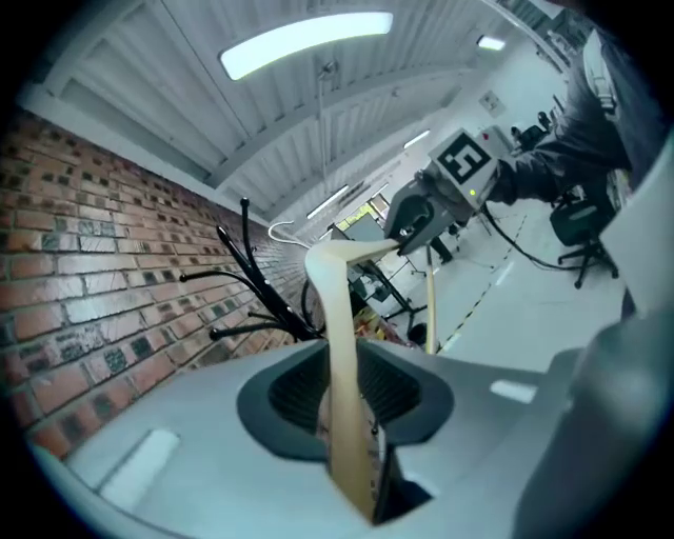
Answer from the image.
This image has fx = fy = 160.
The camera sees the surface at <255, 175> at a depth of 1.67 metres.
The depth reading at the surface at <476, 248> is 2.19 metres.
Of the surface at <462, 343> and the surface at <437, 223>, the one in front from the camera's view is the surface at <437, 223>.
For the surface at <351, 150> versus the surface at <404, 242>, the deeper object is the surface at <351, 150>.
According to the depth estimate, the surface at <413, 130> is 2.93 metres from the camera.
